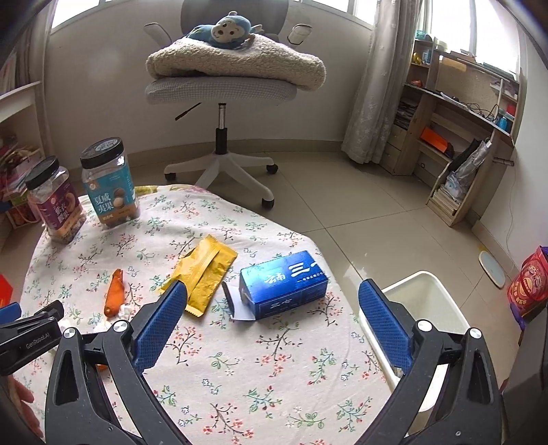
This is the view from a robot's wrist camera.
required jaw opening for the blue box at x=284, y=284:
7.1 cm
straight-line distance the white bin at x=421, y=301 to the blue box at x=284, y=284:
33.1 cm
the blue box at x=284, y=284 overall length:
11.5 cm
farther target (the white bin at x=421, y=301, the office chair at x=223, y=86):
The office chair
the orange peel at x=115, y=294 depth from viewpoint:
22.1 cm
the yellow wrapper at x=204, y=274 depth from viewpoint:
28.2 cm
